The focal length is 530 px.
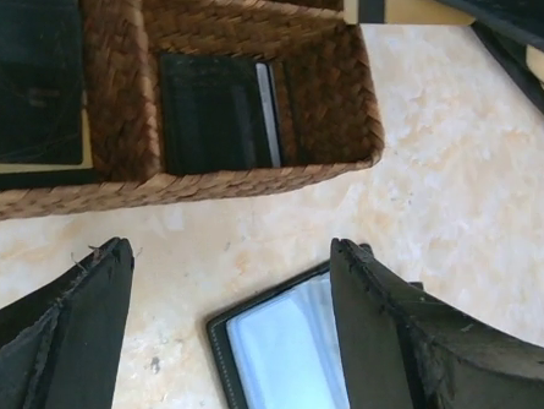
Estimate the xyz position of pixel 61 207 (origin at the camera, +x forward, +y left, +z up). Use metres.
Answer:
(0.241, 0.099, -0.002)

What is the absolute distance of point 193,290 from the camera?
323mm

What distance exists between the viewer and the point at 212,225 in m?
0.337

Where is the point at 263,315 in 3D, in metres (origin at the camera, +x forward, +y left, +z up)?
(0.344, 0.006, -0.071)

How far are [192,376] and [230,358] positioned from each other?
0.026 metres

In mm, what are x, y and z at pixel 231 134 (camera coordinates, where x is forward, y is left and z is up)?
(344, 27, 46)

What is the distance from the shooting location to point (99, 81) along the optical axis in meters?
0.275

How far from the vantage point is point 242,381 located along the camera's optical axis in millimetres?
328

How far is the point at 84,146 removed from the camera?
0.288m

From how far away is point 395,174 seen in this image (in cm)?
45.2

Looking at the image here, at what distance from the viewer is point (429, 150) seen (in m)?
0.484

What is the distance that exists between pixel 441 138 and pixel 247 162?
0.754 ft

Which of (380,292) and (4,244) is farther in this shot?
(4,244)

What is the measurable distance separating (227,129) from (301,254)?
104 mm

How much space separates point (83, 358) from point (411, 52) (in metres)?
0.454

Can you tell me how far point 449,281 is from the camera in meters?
0.474

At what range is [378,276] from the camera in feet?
0.378

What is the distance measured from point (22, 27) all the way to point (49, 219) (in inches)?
4.04

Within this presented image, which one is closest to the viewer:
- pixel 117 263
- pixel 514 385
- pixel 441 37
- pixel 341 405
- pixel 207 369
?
pixel 514 385

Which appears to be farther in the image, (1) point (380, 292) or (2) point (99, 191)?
(2) point (99, 191)

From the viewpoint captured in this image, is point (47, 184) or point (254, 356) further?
point (254, 356)

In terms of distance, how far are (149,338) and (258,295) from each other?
0.080 meters

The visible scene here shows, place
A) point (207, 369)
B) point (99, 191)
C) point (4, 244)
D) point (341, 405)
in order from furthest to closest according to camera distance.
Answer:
point (341, 405)
point (207, 369)
point (4, 244)
point (99, 191)
